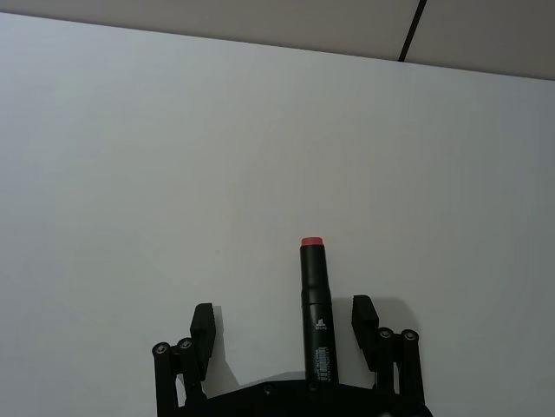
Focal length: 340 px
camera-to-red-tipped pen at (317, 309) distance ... 178 mm
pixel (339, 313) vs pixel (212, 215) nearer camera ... pixel (339, 313)
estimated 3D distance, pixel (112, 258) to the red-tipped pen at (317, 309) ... 130 mm
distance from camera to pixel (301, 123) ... 258 mm
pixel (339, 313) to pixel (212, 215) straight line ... 103 mm
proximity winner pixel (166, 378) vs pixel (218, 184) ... pixel (166, 378)
